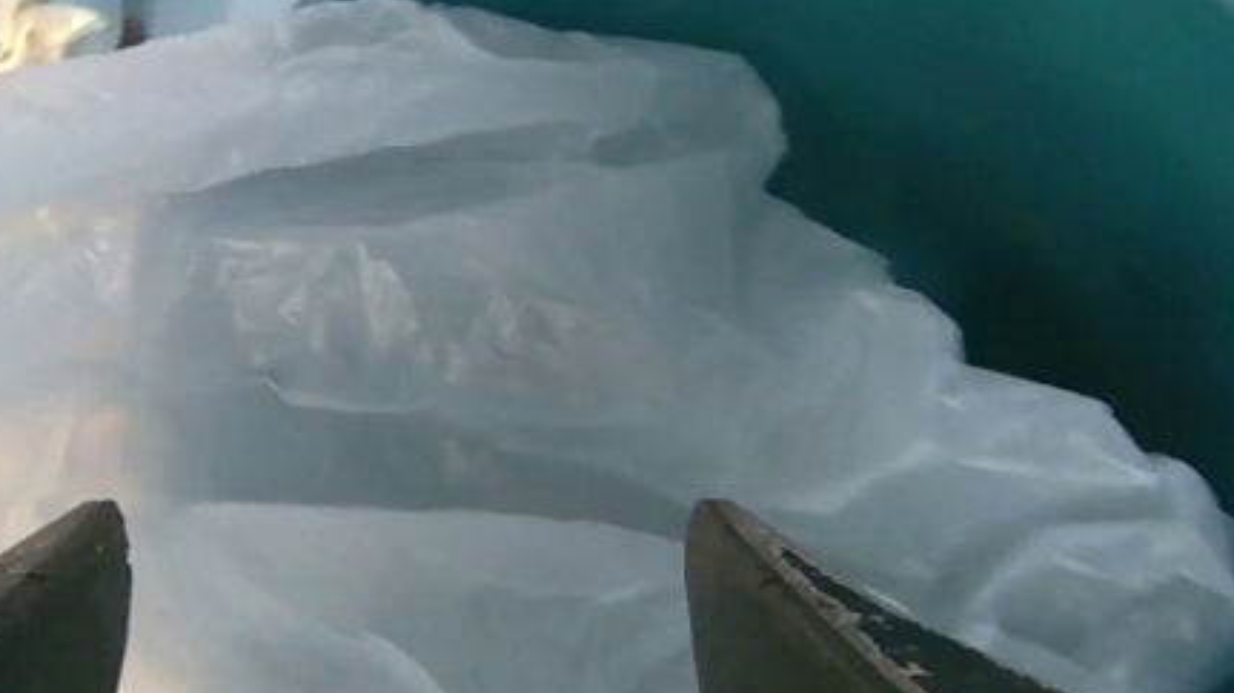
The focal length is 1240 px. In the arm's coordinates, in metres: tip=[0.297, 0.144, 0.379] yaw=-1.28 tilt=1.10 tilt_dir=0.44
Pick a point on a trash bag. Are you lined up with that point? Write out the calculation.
Trash bag: at (428, 313)
Spot straight below the gripper: (531, 549)
Offset right in the image ~ -0.020 m
Offset up in the image ~ 0.045 m
Image right, in the arm's axes = (cos(yaw), sin(yaw)) = (cos(-1.28), sin(-1.28)) = (0.287, -0.958)
Image up, in the arm's axes = (-sin(yaw), cos(yaw)) = (0.958, 0.287)
Move = offset right * image right + offset up * image up = -0.020 * (0.287, -0.958) + 0.045 * (0.958, 0.287) = (0.037, 0.032) m
New position = tip + move = (0.297, 0.144) + (0.037, 0.032) = (0.334, 0.176) m
Length of the move = sqrt(0.037**2 + 0.032**2) = 0.049 m
Lined up (within 0.02 m)? 0.049 >= 0.02, so no
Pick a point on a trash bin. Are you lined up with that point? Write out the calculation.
Trash bin: at (1203, 256)
Spot straight below the gripper: (531, 549)
Offset right in the image ~ 0.138 m
Offset up in the image ~ 0.066 m
Image right, in the arm's axes = (cos(yaw), sin(yaw)) = (cos(-1.28), sin(-1.28)) = (0.287, -0.958)
Image up, in the arm's axes = (-sin(yaw), cos(yaw)) = (0.958, 0.287)
Move = offset right * image right + offset up * image up = 0.138 * (0.287, -0.958) + 0.066 * (0.958, 0.287) = (0.103, -0.113) m
New position = tip + move = (0.297, 0.144) + (0.103, -0.113) = (0.400, 0.031) m
Length of the move = sqrt(0.103**2 + (-0.113)**2) = 0.153 m
Lined up (within 0.02 m)? 0.153 >= 0.02, so no
